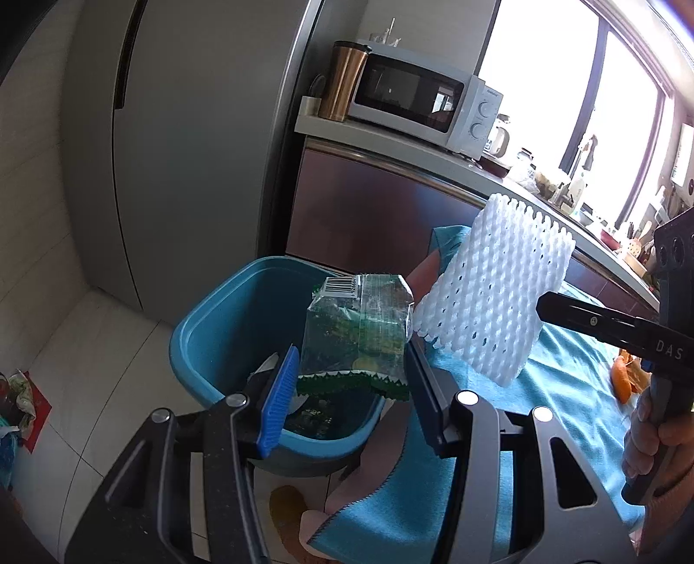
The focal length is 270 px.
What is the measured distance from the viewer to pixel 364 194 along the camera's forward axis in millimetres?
589

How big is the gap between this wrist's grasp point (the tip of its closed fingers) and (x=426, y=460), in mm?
88

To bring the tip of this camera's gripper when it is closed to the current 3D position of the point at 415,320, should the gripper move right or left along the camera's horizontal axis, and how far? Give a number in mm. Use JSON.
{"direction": "right", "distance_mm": 40}

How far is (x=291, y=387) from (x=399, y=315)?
0.208 ft

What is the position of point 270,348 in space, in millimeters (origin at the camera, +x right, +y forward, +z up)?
(-113, 359, -96)

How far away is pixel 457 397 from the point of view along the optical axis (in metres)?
0.075

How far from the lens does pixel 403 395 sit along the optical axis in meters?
0.111

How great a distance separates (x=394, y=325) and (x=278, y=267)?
8.40 inches

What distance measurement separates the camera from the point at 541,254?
0.139 m

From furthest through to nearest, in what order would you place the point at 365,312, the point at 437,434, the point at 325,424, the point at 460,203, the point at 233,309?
the point at 460,203 > the point at 325,424 > the point at 233,309 > the point at 365,312 > the point at 437,434

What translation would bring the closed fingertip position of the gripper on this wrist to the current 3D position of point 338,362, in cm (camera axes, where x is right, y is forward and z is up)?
(-0.6, -1.0, -0.3)

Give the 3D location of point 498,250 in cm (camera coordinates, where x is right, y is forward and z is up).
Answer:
(9.4, 15.1, 2.0)

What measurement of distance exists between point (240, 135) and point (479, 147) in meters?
0.646

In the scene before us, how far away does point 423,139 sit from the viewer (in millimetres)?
661

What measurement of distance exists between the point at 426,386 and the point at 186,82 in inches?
25.67

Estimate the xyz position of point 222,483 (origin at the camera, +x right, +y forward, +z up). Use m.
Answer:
(-0.029, 0.042, -0.046)

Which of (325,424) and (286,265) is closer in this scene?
(286,265)

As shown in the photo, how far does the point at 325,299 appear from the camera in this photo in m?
0.138

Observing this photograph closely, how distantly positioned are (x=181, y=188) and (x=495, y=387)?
690mm

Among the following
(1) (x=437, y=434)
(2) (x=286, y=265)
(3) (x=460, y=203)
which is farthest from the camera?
(3) (x=460, y=203)

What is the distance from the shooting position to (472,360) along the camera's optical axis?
0.138 metres

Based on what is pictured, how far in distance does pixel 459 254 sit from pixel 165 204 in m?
0.690

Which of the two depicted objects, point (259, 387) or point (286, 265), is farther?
point (286, 265)

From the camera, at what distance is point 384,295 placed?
0.141 meters

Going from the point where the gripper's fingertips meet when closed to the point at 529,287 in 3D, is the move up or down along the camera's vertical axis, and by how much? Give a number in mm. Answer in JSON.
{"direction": "up", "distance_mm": 31}

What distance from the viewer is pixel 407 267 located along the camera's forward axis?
69.0cm

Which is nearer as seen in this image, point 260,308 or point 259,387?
point 259,387
